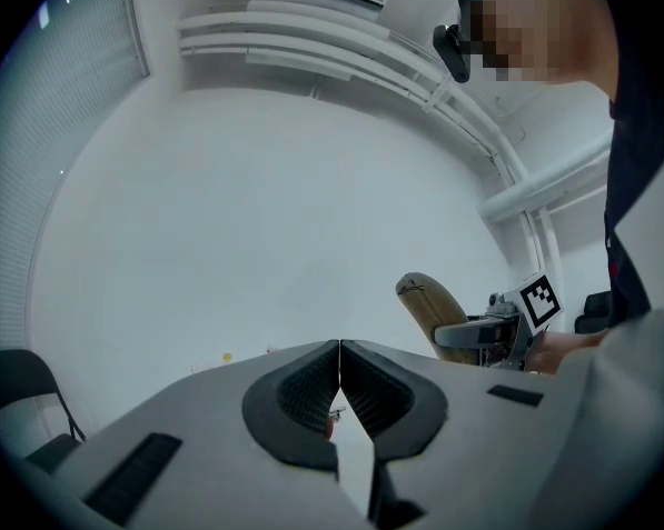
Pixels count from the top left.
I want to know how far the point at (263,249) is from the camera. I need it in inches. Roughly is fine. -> The point at (263,249) is at a depth of 26 in.
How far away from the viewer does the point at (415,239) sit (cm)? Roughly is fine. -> The range from the camera to the point at (415,239) is 90 cm.
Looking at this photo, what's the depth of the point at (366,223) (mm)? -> Looking through the camera, the point at (366,223) is about 821 mm away.
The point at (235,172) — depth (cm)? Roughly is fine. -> From the lens, the point at (235,172) is about 69 cm away.
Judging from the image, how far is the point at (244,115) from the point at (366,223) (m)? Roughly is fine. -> From the point at (244,115) to the point at (366,223) it is 1.06 m.
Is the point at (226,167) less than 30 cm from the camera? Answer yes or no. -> no
